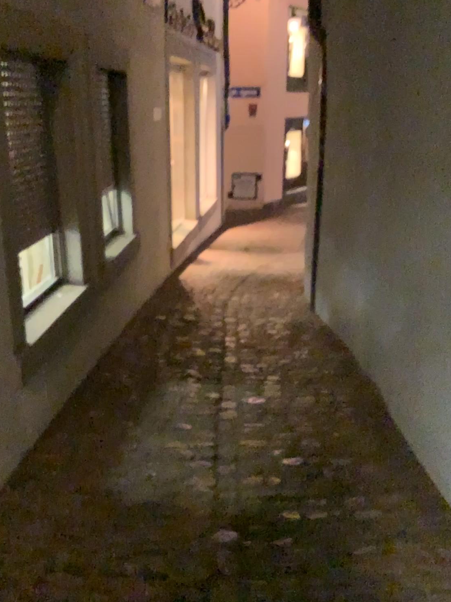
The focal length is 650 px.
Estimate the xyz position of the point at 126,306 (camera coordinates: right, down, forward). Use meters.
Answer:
(-0.72, 0.04, 4.74)

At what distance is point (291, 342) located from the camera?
14.2 feet

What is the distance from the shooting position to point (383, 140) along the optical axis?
3406 mm

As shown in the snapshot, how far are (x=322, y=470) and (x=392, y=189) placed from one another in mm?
1462

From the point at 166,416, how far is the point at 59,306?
77 centimetres

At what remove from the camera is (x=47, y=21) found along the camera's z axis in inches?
113

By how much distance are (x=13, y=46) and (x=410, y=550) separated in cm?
233

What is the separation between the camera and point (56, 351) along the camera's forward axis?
3.09 meters

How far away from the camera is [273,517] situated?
2.32m

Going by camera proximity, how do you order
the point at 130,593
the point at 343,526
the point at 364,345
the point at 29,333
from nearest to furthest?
the point at 130,593
the point at 343,526
the point at 29,333
the point at 364,345

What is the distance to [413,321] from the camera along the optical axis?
9.63 feet

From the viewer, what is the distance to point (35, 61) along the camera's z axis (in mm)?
2950

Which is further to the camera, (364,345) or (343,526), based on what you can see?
(364,345)

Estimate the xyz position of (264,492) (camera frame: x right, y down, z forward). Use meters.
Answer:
(0.15, 0.73, 2.49)

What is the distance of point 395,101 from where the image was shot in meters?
3.17

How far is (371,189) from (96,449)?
2068mm

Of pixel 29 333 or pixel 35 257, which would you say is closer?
pixel 29 333

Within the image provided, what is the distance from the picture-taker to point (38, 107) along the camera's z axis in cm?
302

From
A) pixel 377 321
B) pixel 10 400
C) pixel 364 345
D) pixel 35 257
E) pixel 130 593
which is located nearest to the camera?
pixel 130 593

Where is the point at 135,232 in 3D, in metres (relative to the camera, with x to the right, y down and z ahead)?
(-0.69, -0.52, 4.98)

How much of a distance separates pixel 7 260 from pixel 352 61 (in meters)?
2.55

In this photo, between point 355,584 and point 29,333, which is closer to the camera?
point 355,584

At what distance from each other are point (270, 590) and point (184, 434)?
1.11 m
